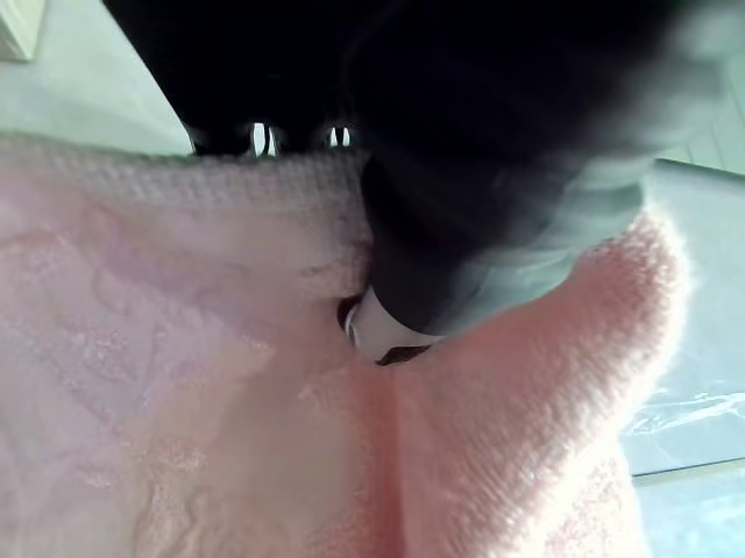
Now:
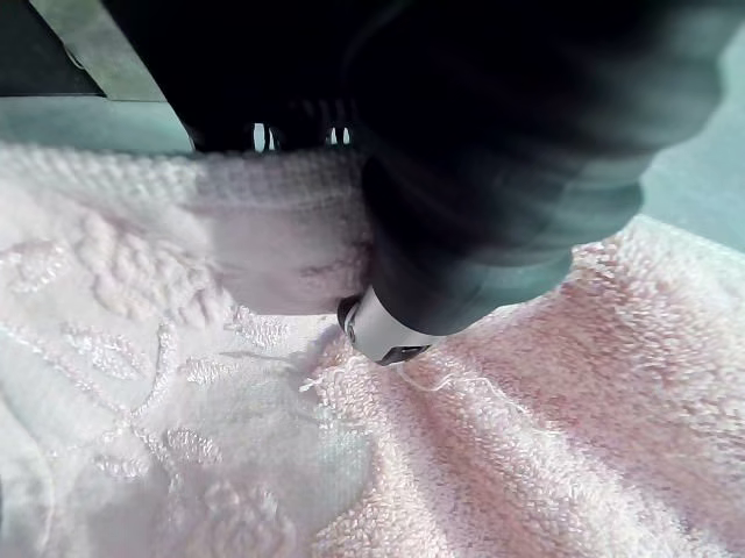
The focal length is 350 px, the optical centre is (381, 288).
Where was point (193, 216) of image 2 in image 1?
moved
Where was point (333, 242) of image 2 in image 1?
moved
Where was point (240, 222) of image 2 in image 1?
moved
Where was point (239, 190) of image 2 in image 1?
moved
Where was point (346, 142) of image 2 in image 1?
moved
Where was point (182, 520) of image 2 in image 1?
moved
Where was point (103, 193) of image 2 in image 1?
moved
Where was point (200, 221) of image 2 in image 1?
moved
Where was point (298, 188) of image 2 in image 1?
moved
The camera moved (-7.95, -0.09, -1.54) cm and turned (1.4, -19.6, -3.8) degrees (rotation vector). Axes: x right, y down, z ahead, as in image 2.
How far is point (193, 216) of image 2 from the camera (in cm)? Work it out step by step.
In image 1: it moved, so can't triangulate
Depth by eye ≈ 9.2 cm
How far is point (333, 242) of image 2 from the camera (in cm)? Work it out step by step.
In image 1: it moved, so can't triangulate
Depth by eye ≈ 8.9 cm
